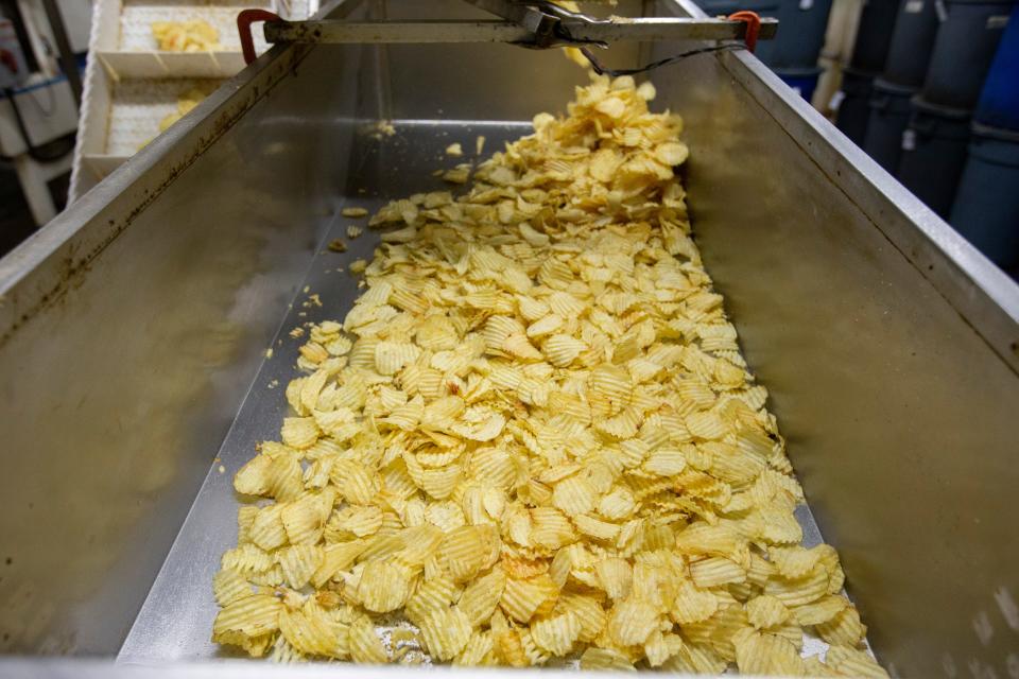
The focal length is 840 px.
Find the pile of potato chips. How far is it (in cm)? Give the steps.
Position in the image: (186, 36)
Edges: (152, 33), (219, 38)
Size in the image = √((219 - 152)² + (38 - 33)²) = 67 px
True size ≈ 10.5 cm
Depth = focal length × true size / size in the image = 840 × 10.5 / 67 = 131.6 cm
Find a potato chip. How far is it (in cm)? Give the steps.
Position in the image: (799, 588)
Edges: (765, 593), (827, 582)
Size in the image = √((827 - 765)² + (593 - 582)²) = 63 px
True size ≈ 5.3 cm
Depth = focal length × true size / size in the image = 840 × 5.3 / 63 = 70.7 cm
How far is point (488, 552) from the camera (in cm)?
72.0
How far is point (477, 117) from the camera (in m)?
1.555
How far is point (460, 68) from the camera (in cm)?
151.1
